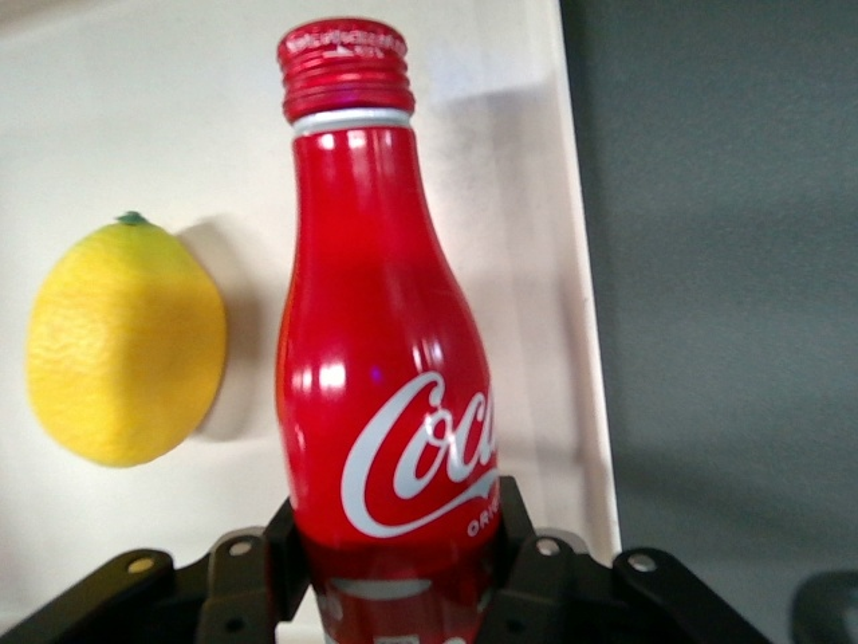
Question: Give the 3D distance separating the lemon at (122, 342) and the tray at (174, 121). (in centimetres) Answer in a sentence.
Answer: It's about 9.3 cm.

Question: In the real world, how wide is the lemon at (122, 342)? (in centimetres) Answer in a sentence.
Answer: My estimate is 7.0 cm.

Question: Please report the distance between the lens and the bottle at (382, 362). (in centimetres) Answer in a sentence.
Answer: I'd say 10.3 cm.

